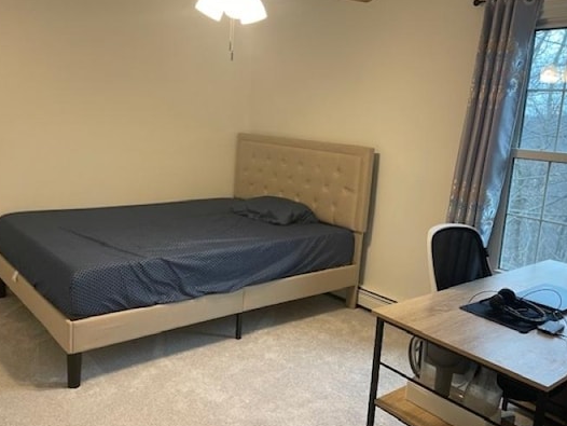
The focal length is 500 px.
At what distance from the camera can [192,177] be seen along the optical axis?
4623 mm

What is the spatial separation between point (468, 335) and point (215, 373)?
1558 mm

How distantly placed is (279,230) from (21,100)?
2.09 m

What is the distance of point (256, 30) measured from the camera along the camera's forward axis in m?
4.73

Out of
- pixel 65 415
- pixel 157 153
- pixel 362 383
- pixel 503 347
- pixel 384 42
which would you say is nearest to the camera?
pixel 503 347

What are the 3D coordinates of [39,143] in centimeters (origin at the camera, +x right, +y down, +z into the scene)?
(-182, -52, 372)

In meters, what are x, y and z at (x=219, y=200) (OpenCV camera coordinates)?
(-0.59, -0.12, 4.62)

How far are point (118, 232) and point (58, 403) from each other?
115 cm

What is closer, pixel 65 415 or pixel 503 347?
pixel 503 347

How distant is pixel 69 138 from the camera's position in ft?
12.6

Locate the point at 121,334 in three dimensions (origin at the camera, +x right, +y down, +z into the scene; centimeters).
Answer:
(-87, 65, 271)

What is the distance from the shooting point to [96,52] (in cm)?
387

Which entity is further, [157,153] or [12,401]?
[157,153]

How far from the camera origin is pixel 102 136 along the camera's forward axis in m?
4.01

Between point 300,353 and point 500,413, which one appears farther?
point 300,353

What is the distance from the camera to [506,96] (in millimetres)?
2921

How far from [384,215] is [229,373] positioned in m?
1.70

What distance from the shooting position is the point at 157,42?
4175 millimetres

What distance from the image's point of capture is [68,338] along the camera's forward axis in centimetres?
253

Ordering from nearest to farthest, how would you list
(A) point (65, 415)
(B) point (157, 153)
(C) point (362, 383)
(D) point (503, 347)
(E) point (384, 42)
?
1. (D) point (503, 347)
2. (A) point (65, 415)
3. (C) point (362, 383)
4. (E) point (384, 42)
5. (B) point (157, 153)

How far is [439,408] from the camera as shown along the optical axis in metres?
1.92

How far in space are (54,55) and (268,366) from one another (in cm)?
271

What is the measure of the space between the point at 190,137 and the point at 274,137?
2.51ft
